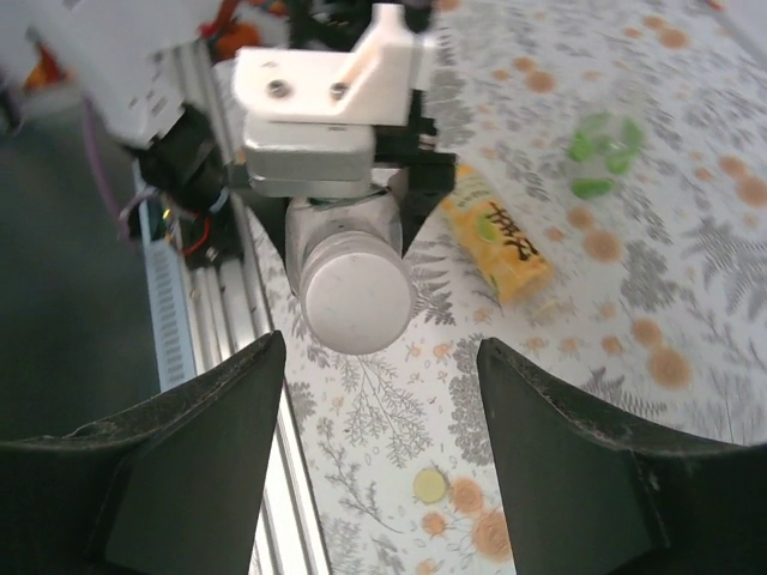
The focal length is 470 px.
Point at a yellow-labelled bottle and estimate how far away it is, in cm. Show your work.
Position in the image: (507, 258)
Edge pixels: (469, 250), (510, 219)
Span in the image = sqrt((510 - 469)^2 + (250 - 219)^2) = 51 px
Physical span ≈ 5.2 cm
Distance = focal length * physical span / span in the image = 470 * 5.2 / 51 = 47.9 cm
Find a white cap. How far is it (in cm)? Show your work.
Position in the image: (355, 292)
Edge pixels: (336, 234), (375, 351)
Span in the image = sqrt((375 - 336)^2 + (351 - 234)^2) = 123 px
Physical span ≈ 4.5 cm
Distance = focal length * physical span / span in the image = 470 * 4.5 / 123 = 17.2 cm
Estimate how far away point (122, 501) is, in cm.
5.9
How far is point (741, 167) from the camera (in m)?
0.559
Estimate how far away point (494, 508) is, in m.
0.429
